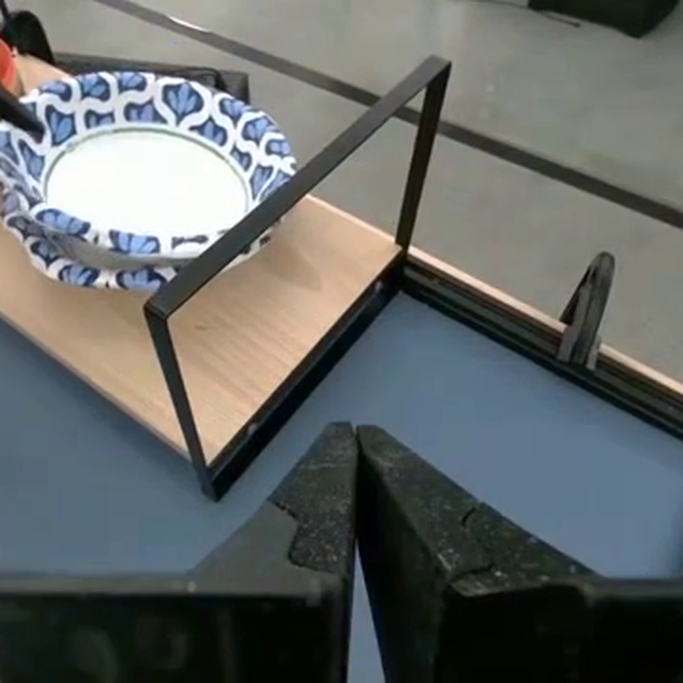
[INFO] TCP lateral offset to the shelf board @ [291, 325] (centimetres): left 1.5
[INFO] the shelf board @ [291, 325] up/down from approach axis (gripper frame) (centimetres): down 7.1
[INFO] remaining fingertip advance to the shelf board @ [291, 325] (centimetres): 27.8
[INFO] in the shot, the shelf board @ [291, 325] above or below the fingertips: above
